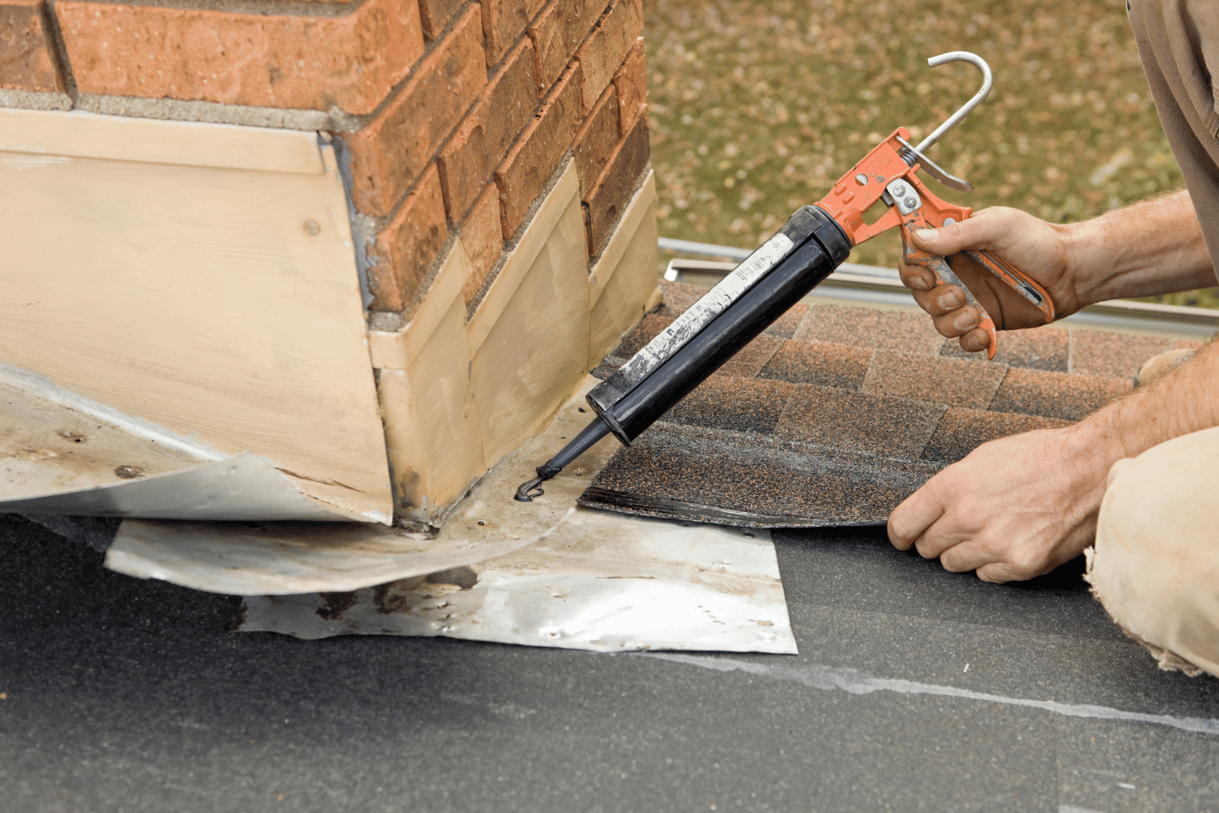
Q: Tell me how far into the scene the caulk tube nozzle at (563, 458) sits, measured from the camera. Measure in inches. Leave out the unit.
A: 33.0
